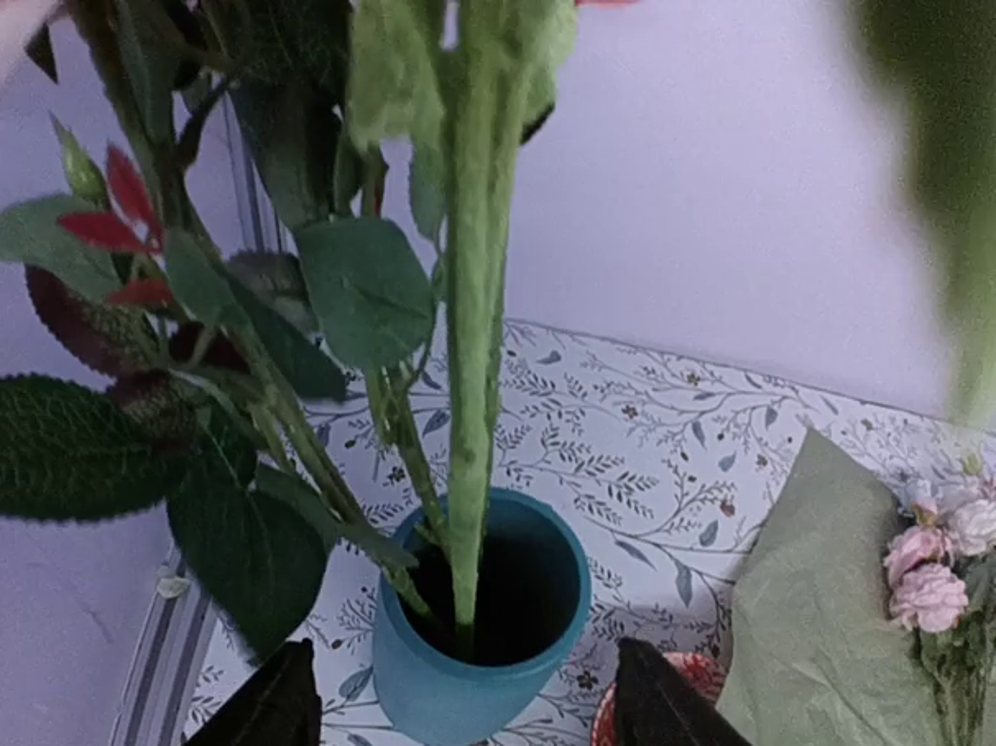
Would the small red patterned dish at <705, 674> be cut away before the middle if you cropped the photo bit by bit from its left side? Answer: no
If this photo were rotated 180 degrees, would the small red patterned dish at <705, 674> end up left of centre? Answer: yes
